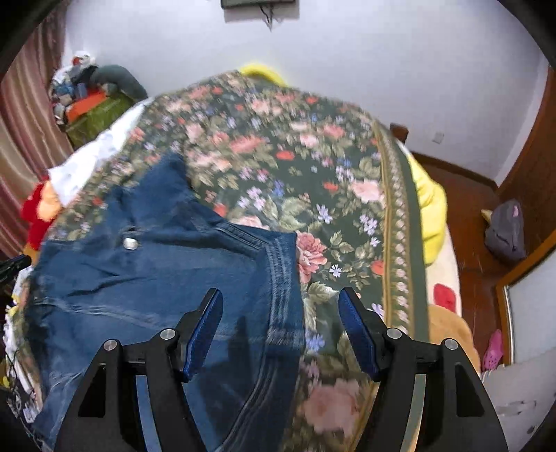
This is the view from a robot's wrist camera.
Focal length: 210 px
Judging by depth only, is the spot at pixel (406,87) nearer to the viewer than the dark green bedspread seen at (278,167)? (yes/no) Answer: no
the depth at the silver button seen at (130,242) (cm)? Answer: about 23.9 centimeters
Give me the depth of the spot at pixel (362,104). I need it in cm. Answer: about 109.6 centimeters
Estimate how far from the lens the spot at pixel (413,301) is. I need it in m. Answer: about 0.193 meters
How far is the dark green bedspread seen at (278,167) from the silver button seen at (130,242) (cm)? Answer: about 23.5 centimeters
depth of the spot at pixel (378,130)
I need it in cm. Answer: about 42.3 centimeters
